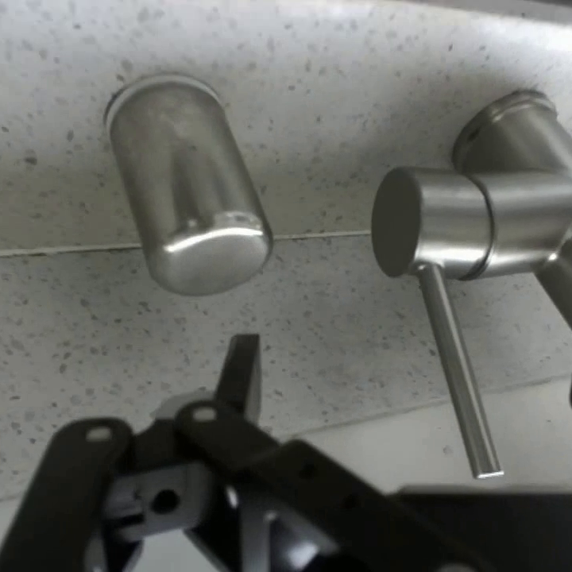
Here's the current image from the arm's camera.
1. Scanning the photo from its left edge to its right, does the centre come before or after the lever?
Before
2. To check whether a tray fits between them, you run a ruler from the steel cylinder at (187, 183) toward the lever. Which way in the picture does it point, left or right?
Right
